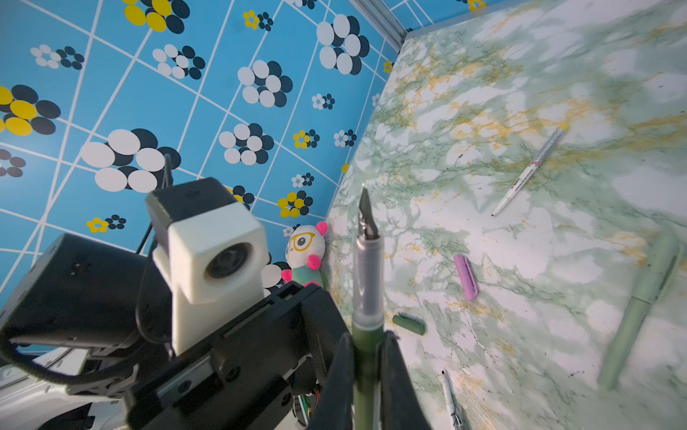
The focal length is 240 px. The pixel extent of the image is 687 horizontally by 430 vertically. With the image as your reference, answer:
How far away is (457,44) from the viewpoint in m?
0.48

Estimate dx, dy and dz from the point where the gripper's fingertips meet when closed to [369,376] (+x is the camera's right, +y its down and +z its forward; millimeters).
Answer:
(3, 6, -9)

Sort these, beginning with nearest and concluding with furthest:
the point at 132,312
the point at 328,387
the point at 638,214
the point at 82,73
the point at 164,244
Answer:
the point at 328,387
the point at 164,244
the point at 132,312
the point at 638,214
the point at 82,73

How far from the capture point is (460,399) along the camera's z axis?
29.7 cm

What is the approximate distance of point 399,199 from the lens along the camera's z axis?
476mm

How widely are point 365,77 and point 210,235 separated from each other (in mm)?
690

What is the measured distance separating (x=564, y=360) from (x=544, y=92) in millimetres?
305

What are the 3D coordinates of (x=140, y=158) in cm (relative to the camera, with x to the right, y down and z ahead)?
(-46.1, -9.6, 49.3)

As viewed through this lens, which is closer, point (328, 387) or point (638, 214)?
point (328, 387)

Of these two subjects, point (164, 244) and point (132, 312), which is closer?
point (164, 244)

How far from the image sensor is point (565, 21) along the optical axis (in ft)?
1.08

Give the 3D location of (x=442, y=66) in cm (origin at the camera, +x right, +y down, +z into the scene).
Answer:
(16.1, -27.3, 49.2)

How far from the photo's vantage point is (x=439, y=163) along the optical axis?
423 millimetres

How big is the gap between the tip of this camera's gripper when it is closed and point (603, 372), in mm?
260

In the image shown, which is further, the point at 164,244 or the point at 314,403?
the point at 314,403

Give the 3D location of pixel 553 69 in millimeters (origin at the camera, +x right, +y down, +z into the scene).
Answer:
(256, -177, 324)

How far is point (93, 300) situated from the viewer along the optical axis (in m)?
0.14

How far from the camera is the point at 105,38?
1.368 feet

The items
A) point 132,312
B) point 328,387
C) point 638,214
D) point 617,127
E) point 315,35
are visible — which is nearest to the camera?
point 328,387

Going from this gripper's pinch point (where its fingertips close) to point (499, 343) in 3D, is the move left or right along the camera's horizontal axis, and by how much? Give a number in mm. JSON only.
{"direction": "right", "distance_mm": 161}

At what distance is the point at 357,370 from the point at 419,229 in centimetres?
36.1

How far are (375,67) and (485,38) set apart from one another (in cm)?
33.0

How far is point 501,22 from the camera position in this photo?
1.342 feet

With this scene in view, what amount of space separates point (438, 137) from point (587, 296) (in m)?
0.30

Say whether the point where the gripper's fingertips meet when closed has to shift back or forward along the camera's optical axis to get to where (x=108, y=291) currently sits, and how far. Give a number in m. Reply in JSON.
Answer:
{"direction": "forward", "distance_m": 0.052}

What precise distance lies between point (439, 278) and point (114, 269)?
351mm

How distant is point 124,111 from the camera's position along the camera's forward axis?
0.46 metres
